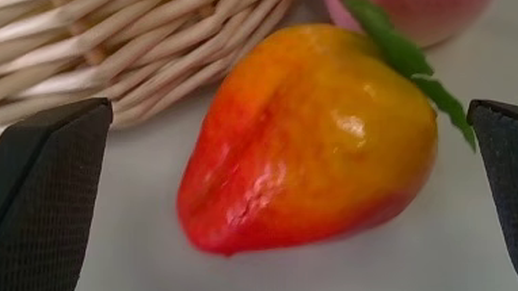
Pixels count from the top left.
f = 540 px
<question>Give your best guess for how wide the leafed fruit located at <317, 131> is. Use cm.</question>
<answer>6.4 cm.</answer>
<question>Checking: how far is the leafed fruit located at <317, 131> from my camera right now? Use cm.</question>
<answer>12.6 cm.</answer>
